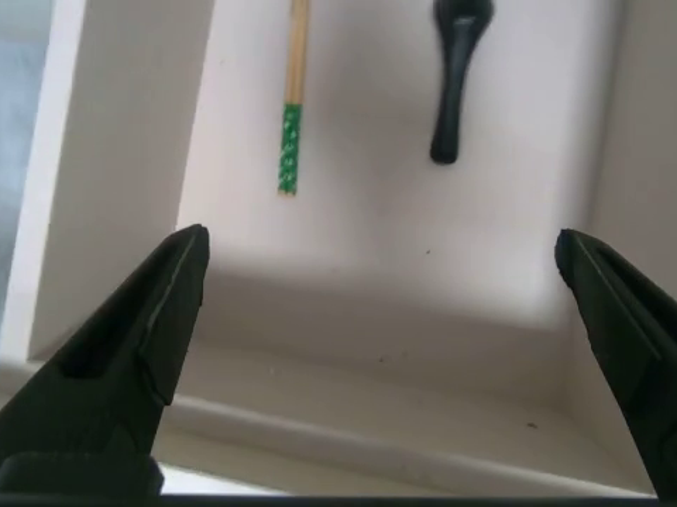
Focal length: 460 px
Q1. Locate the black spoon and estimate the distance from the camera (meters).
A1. (453, 85), 0.346 m

